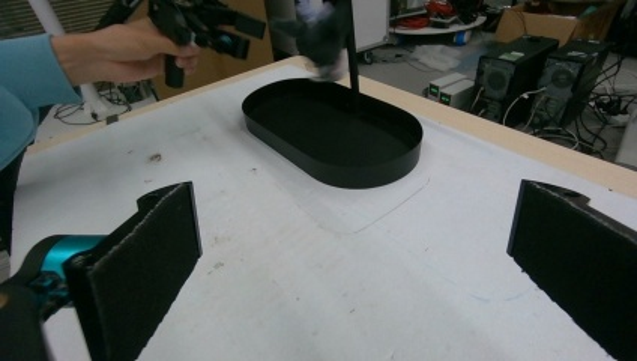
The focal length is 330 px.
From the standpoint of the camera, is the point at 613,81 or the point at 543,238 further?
the point at 613,81

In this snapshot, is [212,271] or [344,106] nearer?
[212,271]

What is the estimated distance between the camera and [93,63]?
1.207ft

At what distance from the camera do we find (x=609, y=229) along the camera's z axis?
0.06 meters

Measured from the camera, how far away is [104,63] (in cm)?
37.3

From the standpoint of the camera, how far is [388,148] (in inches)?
16.40

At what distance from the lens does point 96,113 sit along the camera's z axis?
203.6cm

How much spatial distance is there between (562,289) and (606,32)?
2818 mm

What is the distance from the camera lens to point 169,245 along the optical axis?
0.07m

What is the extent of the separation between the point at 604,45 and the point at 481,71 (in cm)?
52.7

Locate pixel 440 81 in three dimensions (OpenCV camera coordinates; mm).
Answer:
(649, -519, 1730)

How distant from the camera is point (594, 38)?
6.619 ft

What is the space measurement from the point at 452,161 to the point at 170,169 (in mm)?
358

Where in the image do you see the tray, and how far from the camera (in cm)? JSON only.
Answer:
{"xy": [338, 176], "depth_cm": 35.7}

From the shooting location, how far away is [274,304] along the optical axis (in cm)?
26.1

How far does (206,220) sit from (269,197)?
71mm

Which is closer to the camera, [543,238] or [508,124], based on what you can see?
[543,238]

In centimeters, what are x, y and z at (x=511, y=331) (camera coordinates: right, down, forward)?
(13.5, 10.6, 22.6)
